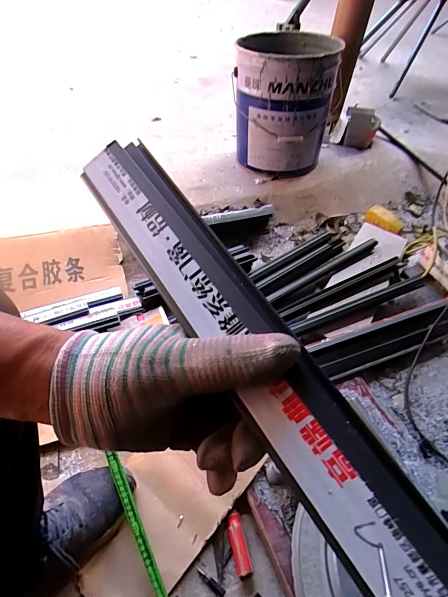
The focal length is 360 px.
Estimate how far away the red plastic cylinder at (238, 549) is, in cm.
56.8
